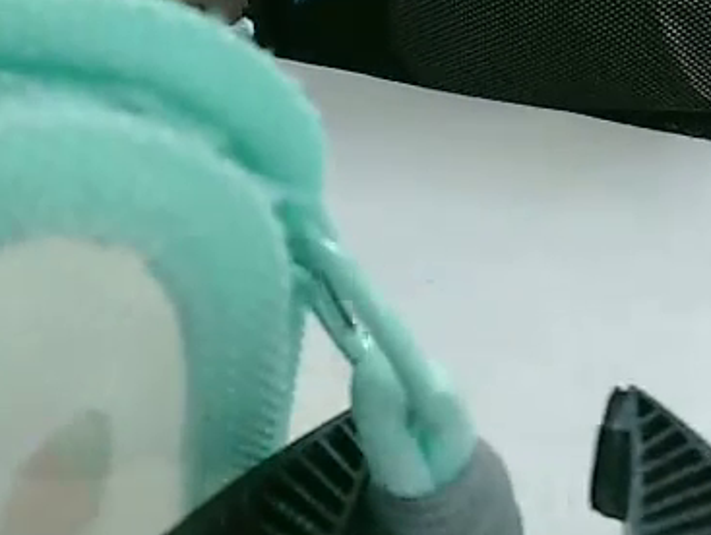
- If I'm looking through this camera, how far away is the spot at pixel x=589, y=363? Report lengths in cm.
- 32.2 centimeters
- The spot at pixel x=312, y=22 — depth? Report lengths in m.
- 0.653 meters
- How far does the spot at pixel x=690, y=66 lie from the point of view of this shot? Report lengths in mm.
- 545 millimeters
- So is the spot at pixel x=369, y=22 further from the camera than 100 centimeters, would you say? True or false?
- false
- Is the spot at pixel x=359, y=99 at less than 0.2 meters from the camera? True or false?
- false
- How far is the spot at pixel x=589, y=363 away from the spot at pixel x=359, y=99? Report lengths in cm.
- 20.2 centimeters
